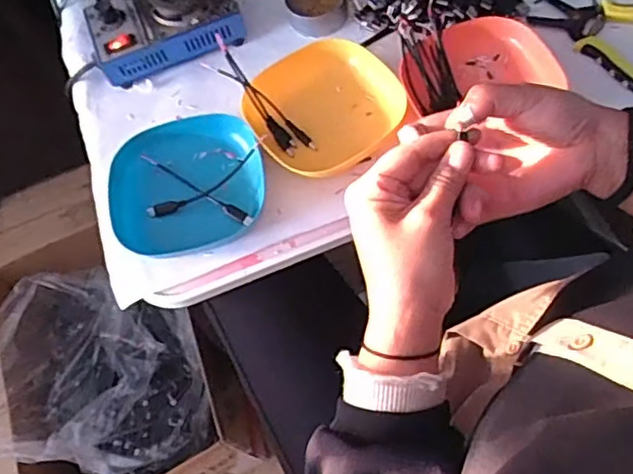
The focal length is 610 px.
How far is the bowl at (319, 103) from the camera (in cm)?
58.0
